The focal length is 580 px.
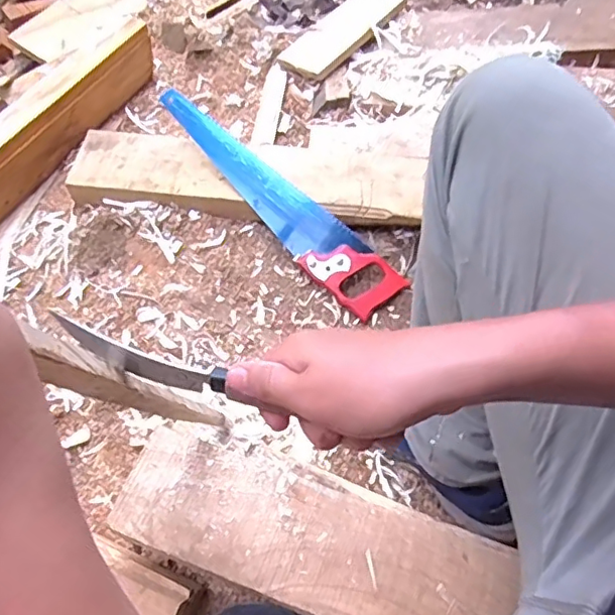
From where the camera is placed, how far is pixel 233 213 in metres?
0.887

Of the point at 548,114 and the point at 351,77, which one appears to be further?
the point at 351,77

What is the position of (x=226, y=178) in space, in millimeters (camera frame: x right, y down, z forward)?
(-122, -194, 874)

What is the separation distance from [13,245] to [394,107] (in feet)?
2.164

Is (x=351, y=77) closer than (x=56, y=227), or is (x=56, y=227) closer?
(x=56, y=227)

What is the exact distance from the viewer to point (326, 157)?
91.4 centimetres

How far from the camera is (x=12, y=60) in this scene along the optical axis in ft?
3.891

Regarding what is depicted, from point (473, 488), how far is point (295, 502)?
0.208 m

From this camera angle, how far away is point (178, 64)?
1.119 metres

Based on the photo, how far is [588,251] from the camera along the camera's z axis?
403mm

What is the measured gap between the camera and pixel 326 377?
0.306 m

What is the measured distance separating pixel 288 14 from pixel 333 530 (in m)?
1.007

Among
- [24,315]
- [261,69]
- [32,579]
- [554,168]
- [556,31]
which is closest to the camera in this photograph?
[32,579]

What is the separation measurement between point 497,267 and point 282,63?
0.806 metres

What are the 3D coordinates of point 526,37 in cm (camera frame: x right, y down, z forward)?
(38.0, -46.7, 100.4)

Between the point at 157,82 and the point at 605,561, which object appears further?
the point at 157,82

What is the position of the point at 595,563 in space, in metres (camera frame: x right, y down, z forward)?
(0.208, 0.185, 0.419)

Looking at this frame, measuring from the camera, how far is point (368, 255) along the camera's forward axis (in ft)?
2.759

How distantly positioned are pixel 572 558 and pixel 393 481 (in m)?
0.312

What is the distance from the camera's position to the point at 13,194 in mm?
911

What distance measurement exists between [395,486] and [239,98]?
0.741m

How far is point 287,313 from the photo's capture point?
33.23 inches

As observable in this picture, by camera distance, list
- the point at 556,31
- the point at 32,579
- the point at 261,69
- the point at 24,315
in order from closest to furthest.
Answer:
the point at 32,579 → the point at 24,315 → the point at 556,31 → the point at 261,69
